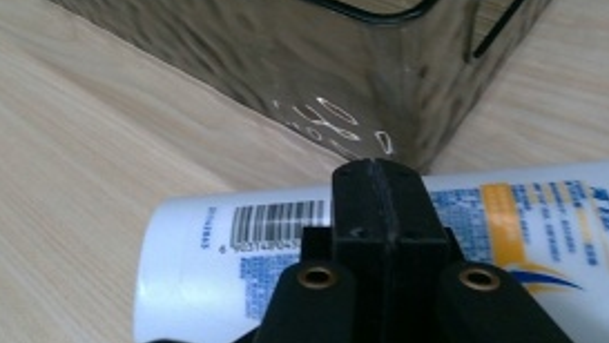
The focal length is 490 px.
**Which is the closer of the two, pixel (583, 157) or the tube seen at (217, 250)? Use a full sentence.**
In the comparison between pixel (583, 157) and the tube seen at (217, 250), the closer to the camera is the tube seen at (217, 250).

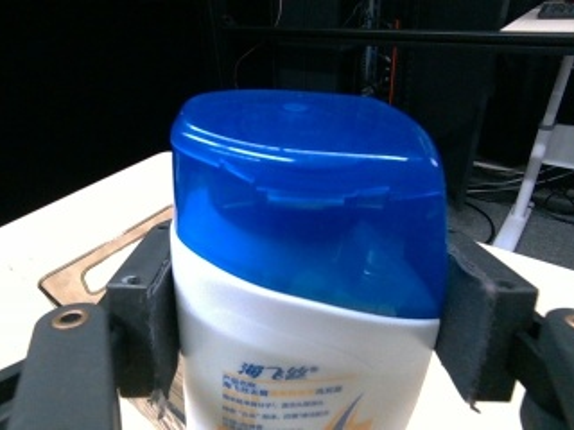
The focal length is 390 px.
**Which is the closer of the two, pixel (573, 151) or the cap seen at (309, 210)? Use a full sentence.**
In the comparison between pixel (573, 151) and the cap seen at (309, 210), the closer to the camera is the cap seen at (309, 210).

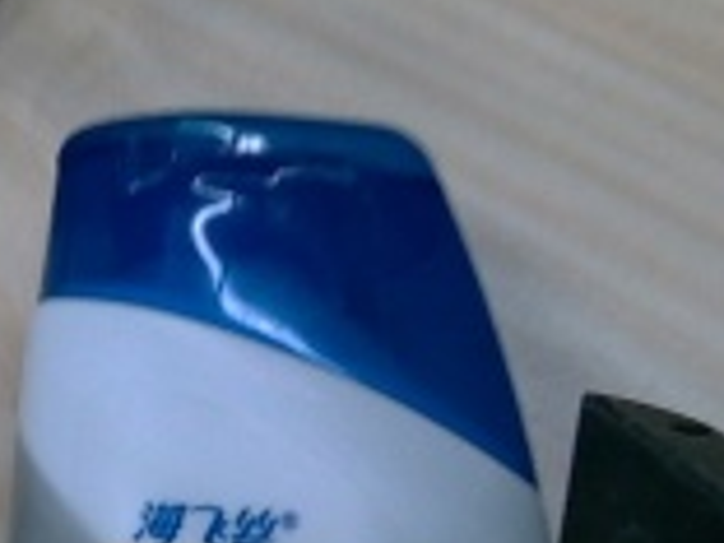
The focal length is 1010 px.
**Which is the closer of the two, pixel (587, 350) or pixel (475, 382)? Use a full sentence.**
In the comparison between pixel (587, 350) and pixel (475, 382), the closer to the camera is pixel (475, 382).

